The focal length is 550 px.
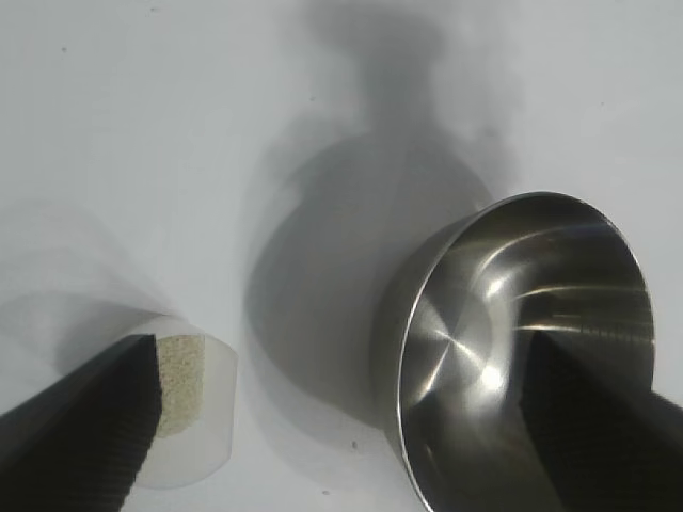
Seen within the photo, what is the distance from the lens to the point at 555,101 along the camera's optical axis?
473 mm

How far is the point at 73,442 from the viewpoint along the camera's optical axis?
0.08 m

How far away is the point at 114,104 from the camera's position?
1.034 ft

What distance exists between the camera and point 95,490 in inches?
3.51

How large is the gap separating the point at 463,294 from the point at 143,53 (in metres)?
0.26

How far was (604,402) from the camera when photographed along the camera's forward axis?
0.09 m

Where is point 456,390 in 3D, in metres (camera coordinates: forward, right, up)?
(0.394, 0.077, -0.106)

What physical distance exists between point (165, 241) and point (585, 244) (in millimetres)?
265

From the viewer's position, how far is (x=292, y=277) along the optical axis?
14.32 inches

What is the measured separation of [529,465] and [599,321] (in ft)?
0.35

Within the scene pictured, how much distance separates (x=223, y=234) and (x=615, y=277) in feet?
0.84

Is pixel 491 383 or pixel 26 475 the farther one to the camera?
pixel 491 383

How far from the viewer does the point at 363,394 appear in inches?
15.18

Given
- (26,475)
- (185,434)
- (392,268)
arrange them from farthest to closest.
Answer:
(392,268), (185,434), (26,475)

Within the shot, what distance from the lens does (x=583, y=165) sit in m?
0.48

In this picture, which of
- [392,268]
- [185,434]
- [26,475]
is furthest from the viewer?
[392,268]

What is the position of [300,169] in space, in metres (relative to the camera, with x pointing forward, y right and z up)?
(0.368, -0.032, 0.049)

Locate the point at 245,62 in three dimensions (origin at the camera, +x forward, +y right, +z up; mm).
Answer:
(352, -65, 115)

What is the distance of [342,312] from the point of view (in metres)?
0.38

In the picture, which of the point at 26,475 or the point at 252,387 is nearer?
the point at 26,475

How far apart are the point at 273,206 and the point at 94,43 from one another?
137 mm
